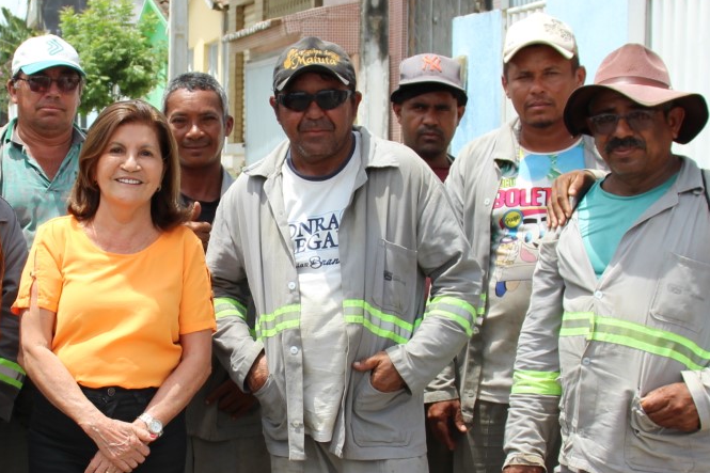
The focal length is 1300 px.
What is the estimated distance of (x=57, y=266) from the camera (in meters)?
3.69

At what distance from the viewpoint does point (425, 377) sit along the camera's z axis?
3.78 meters

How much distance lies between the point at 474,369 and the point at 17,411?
154 cm

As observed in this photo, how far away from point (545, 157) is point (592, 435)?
3.54ft

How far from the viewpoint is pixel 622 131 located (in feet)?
12.3

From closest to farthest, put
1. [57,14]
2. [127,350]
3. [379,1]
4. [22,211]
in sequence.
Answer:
[127,350] → [22,211] → [379,1] → [57,14]

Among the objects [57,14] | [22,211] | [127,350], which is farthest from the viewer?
[57,14]

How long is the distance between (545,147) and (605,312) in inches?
34.6

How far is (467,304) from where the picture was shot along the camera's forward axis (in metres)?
3.90

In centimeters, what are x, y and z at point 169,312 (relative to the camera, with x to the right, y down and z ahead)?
(-54, 22, 371)

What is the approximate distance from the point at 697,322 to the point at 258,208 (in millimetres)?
1299

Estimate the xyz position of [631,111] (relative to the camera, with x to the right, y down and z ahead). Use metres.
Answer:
(0.75, -0.34, 3.75)

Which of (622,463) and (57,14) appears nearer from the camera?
(622,463)

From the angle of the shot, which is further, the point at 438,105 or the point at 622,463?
the point at 438,105

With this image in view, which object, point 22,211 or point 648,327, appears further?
point 22,211

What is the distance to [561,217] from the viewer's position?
3.98 meters

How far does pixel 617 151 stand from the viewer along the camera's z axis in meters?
3.78

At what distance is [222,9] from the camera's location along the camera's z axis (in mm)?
28440

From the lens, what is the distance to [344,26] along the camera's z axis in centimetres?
1947

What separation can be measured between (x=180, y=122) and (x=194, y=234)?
577 mm

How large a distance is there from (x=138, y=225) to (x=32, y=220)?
29.3 inches

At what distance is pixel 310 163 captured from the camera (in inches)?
157

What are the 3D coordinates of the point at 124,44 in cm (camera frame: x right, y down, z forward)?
(-566, -473, 3175)
